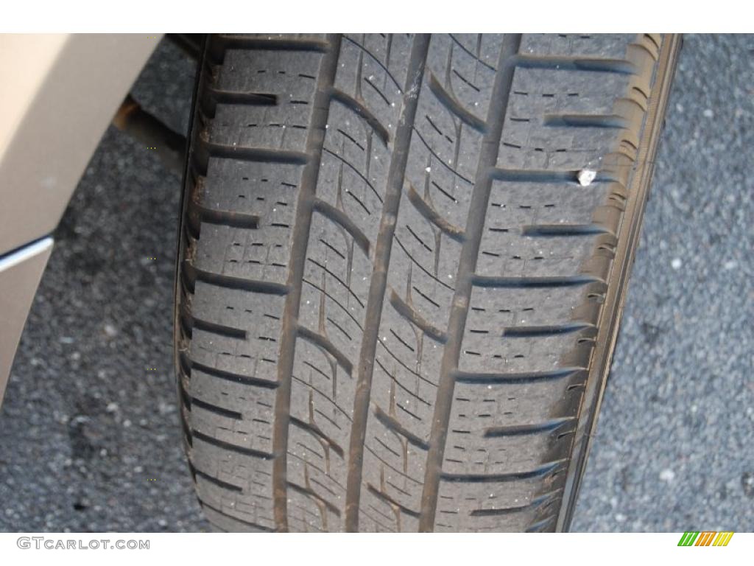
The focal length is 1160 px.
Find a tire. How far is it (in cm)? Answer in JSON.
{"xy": [406, 272], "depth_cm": 59.7}
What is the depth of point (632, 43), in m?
0.573
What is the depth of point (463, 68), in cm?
56.4
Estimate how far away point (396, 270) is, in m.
0.596
